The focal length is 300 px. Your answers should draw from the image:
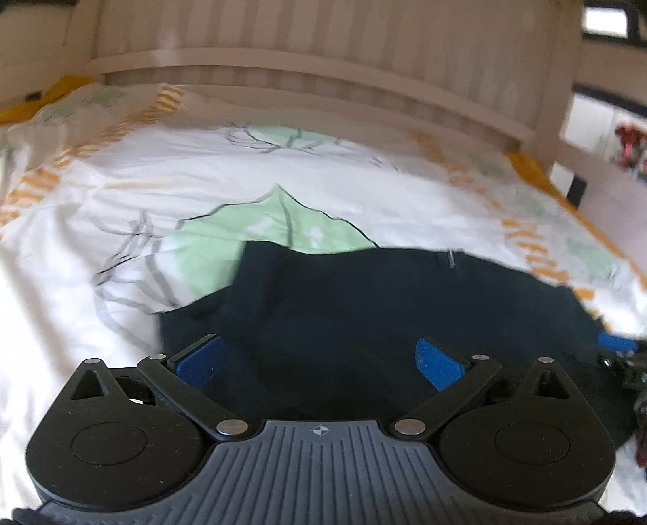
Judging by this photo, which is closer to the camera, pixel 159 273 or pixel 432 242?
pixel 159 273

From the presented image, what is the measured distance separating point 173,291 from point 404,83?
40.78 inches

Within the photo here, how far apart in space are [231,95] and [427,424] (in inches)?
42.22

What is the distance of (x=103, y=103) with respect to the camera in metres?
0.62

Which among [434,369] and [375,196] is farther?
[375,196]

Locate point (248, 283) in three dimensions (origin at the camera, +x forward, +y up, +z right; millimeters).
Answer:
(229, -11, -55)

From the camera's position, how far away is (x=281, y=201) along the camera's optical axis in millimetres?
398

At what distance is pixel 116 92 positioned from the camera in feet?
2.27

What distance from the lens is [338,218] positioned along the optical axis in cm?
39.2

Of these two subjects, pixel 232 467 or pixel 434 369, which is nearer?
pixel 232 467

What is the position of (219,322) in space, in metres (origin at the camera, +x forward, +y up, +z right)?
(0.194, -0.036, -0.068)

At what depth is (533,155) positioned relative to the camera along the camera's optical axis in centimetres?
98.7

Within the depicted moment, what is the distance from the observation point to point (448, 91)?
0.92 m

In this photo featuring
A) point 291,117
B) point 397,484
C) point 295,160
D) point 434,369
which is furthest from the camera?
point 291,117

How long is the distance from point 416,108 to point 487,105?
324mm

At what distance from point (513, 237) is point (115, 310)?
55.6cm

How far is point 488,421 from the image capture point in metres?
0.06

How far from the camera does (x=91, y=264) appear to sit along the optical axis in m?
0.21

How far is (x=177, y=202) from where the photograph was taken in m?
0.34

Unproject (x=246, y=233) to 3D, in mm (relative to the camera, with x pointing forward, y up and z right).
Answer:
(325, 41, -81)

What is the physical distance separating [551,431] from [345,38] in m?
1.13

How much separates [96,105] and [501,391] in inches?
39.40

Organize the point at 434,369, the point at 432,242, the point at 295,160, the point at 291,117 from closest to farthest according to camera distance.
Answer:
the point at 434,369 → the point at 432,242 → the point at 295,160 → the point at 291,117
